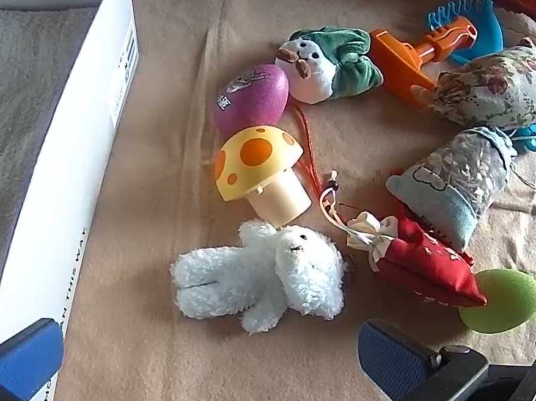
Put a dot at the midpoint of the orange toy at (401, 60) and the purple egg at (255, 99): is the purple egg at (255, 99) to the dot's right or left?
left
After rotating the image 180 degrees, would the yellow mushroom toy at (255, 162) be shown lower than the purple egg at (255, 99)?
no
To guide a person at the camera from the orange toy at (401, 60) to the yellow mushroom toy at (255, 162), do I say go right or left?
left
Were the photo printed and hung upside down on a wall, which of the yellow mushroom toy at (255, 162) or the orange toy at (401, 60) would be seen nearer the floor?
the orange toy
